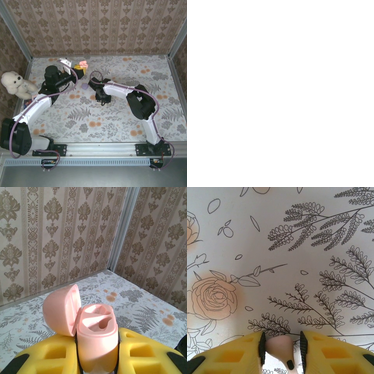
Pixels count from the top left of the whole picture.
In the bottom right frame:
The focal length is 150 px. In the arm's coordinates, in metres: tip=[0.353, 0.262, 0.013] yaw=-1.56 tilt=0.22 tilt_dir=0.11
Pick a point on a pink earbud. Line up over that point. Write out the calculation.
Pink earbud: pixel (278, 344)
Where the gripper would land: (283, 338)
Error right in the picture ≈ -0.003 m
Error up in the picture ≈ -0.002 m
Picture right, in the arm's axes = (cos(yaw), sin(yaw)) = (cos(-1.56), sin(-1.56)) = (0.011, -1.000)
Picture up, in the arm's axes = (-sin(yaw), cos(yaw)) = (1.000, 0.011)
Move = error right * picture right + error up * picture up = -0.003 * (0.011, -1.000) + (-0.002) * (1.000, 0.011) = (-0.002, 0.003) m
New position = tip + move = (0.353, 0.262) + (-0.002, 0.003) = (0.351, 0.265) m
Length of the move = sqrt((-0.002)^2 + 0.003^2) = 0.004 m
Lined up before moving (within 0.02 m)? 0.004 < 0.02, so yes
